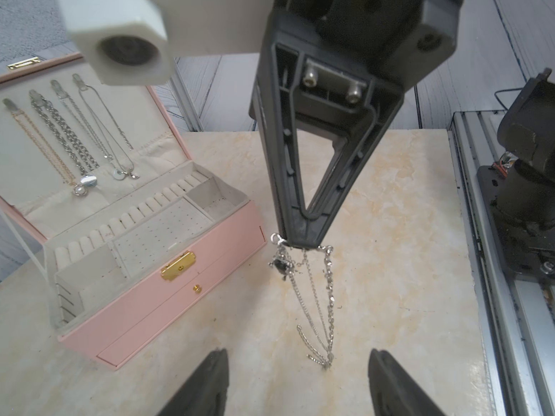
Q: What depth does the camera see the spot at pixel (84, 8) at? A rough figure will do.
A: 9 cm
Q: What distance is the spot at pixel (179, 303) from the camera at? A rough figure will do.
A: 29 cm
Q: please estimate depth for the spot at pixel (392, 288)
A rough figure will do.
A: 27 cm
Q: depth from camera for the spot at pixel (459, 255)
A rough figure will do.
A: 28 cm
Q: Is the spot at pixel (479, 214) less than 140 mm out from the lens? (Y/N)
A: N
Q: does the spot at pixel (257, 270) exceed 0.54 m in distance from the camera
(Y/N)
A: N
